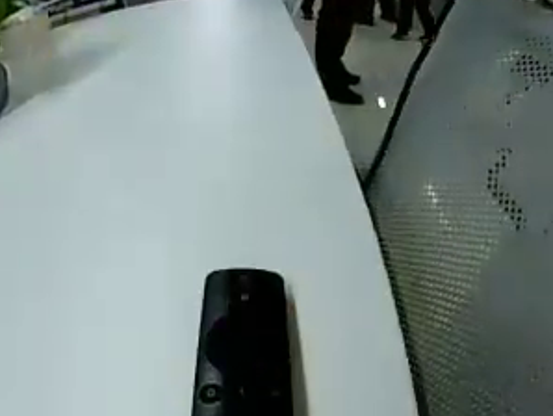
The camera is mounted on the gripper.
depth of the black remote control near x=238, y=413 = 0.112 metres
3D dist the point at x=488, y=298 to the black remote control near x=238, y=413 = 0.125 metres
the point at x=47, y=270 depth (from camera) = 0.208 metres
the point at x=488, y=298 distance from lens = 0.160 metres
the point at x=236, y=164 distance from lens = 0.281 metres
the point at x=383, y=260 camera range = 0.205 metres
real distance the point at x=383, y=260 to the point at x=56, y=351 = 0.177 metres
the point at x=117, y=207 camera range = 0.251 metres
